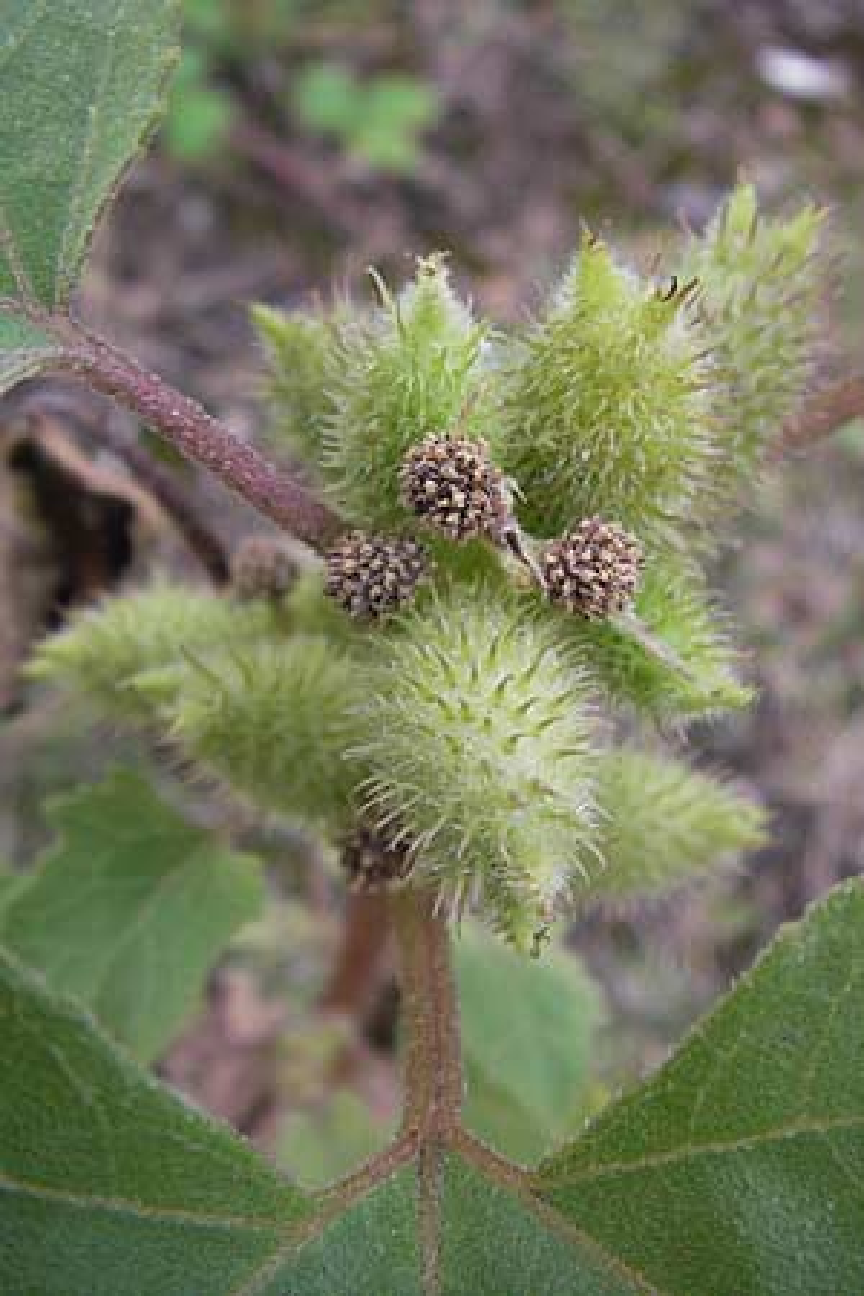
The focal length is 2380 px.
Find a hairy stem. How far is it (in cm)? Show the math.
Position in the image: (203, 439)
Endpoints: (73, 341), (332, 537)
Apparent size = sqrt((332 - 73)^2 + (537 - 341)^2) = 325 px
True size ≈ 1.9 cm
Distance from the camera = focal length * true size / apparent size = 2380 * 1.9 / 325 = 13.9 cm
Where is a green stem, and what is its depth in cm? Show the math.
Position in the image: (427, 1018)
Endpoints: (419, 891), (436, 1139)
Apparent size = sqrt((436 - 419)^2 + (1139 - 891)^2) = 249 px
True size ≈ 1.5 cm
Distance from the camera = focal length * true size / apparent size = 2380 * 1.5 / 249 = 14.3 cm
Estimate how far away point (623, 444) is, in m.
0.138
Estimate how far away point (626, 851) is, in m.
0.155
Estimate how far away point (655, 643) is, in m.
0.135
